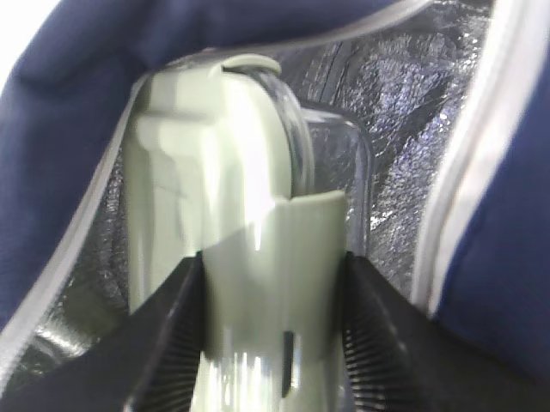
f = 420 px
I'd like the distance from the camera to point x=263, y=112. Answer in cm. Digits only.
10.0
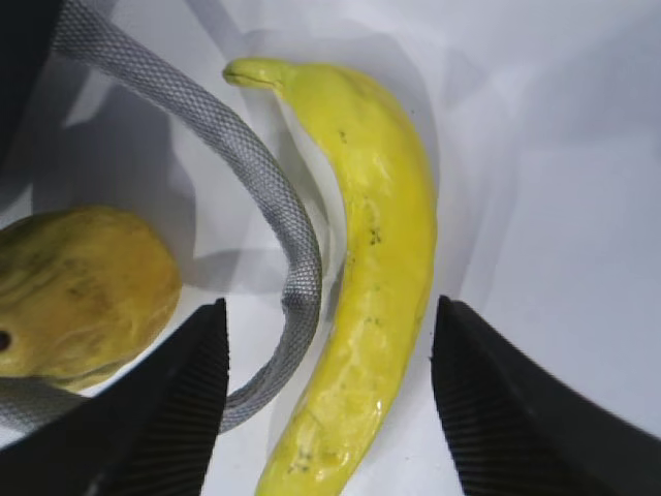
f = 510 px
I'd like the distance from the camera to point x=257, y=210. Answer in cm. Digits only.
22.4
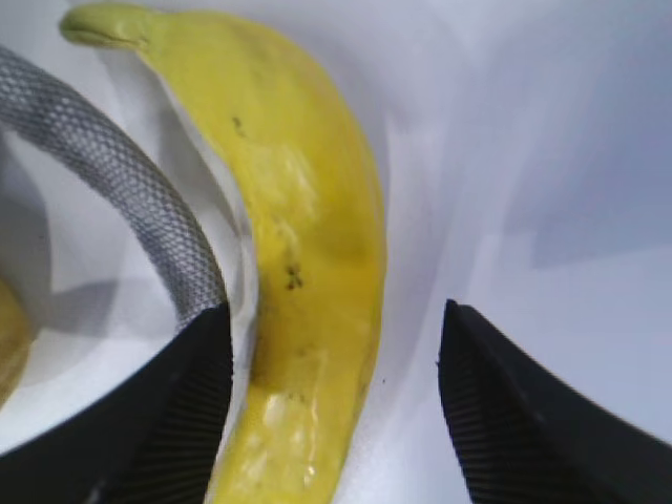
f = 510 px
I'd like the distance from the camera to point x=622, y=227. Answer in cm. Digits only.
15.5
